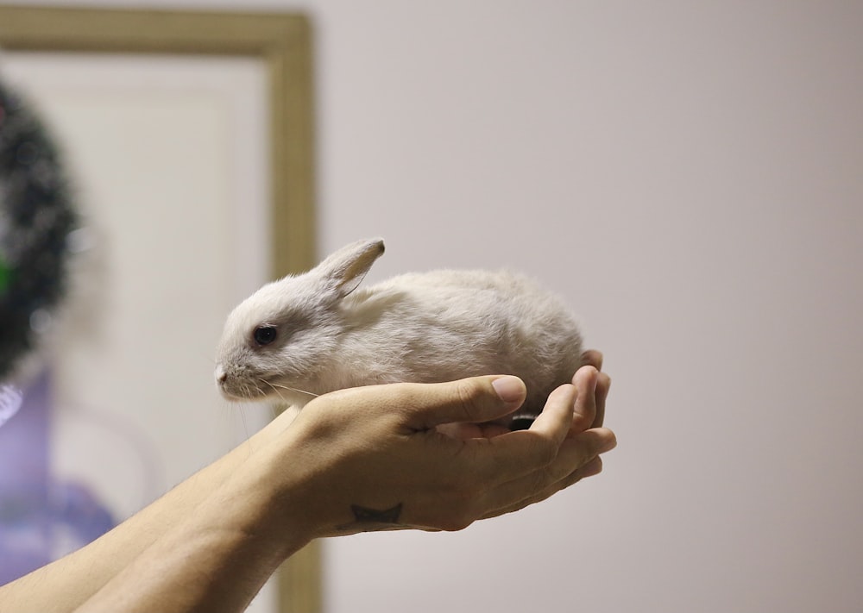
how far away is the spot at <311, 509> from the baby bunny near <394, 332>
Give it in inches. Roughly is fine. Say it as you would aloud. three inches
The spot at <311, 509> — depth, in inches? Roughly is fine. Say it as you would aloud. twenty-one inches
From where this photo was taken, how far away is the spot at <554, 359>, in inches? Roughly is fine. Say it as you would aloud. twenty-three inches
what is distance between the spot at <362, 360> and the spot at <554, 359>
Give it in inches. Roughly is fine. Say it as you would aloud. four inches
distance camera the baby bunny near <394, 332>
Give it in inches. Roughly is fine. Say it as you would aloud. twenty-two inches
